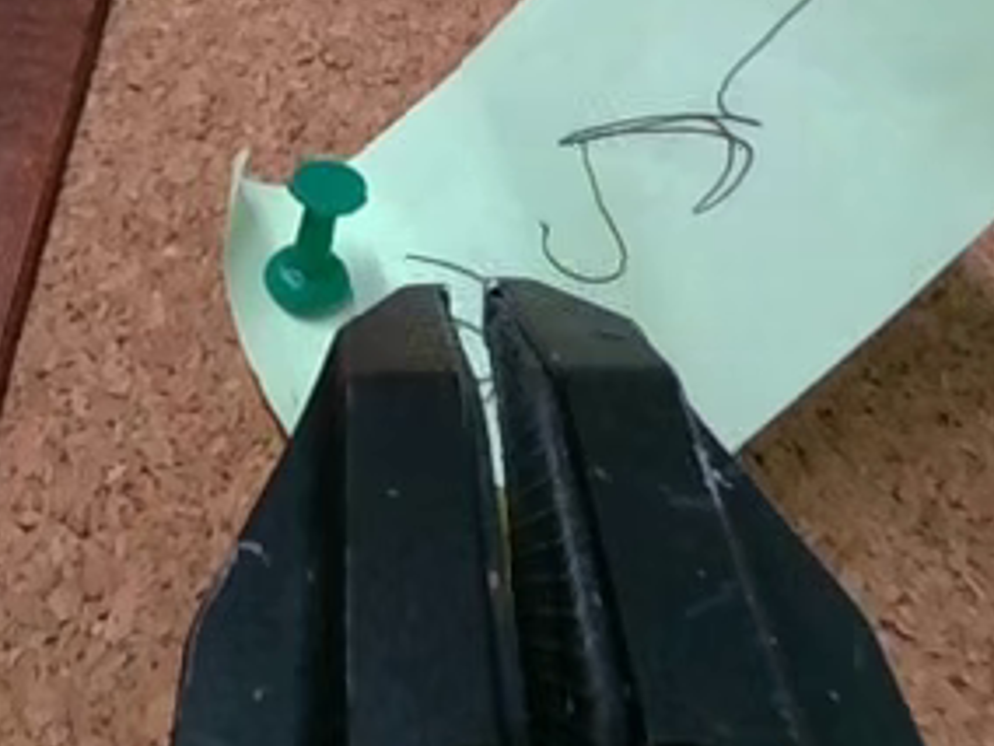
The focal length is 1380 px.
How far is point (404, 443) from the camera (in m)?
0.074
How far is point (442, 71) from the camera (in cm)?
14.5
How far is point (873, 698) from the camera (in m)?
0.063
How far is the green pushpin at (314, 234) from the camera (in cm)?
12.2
